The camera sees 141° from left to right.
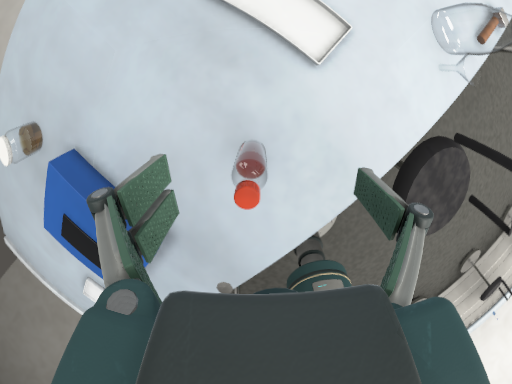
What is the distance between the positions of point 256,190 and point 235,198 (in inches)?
0.94

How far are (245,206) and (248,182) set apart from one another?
26 mm

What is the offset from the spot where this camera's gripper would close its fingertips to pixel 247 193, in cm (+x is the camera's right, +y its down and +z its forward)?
(-1.6, 0.9, 4.1)

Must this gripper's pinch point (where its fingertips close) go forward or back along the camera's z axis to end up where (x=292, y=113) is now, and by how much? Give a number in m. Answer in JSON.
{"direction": "forward", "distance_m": 0.160}

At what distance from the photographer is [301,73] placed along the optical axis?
0.302 m

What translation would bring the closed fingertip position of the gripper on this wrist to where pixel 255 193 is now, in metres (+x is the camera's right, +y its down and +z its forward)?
(-0.008, 0.009, 0.040)

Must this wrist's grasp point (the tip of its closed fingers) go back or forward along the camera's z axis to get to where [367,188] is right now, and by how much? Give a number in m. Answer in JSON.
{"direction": "back", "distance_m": 0.024}

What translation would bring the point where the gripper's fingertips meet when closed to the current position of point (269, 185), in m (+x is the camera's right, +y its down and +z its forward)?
(0.019, -0.005, 0.225)

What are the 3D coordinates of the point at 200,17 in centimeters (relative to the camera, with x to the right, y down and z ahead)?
(-9.3, -29.3, 25.5)

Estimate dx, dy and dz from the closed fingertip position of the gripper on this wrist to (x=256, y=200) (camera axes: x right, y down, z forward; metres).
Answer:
(-0.007, 0.017, 0.044)

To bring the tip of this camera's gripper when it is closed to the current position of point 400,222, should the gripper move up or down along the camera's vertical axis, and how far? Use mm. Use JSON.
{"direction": "down", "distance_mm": 29}

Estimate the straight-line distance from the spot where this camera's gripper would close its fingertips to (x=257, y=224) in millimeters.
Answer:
280

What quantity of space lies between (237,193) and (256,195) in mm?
20

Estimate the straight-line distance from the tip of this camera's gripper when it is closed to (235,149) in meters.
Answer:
0.209

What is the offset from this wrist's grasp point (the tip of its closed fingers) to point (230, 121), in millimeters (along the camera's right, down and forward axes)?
(-51, -114, 169)

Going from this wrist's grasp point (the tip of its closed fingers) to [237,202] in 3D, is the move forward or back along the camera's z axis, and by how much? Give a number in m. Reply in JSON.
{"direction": "forward", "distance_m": 0.046}

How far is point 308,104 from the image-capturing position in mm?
327

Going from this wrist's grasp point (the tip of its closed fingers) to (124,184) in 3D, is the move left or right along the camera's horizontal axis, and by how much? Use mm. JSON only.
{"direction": "left", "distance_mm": 92}

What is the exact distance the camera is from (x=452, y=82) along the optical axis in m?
0.269

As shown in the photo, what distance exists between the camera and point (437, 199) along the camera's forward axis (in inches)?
22.29
